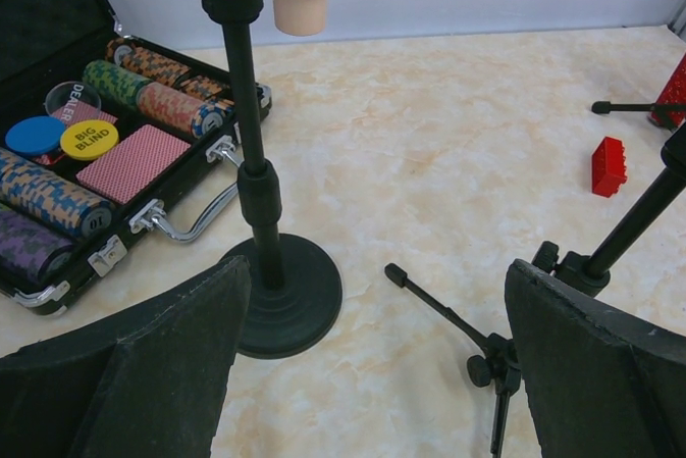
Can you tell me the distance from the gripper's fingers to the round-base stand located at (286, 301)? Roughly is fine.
212 mm
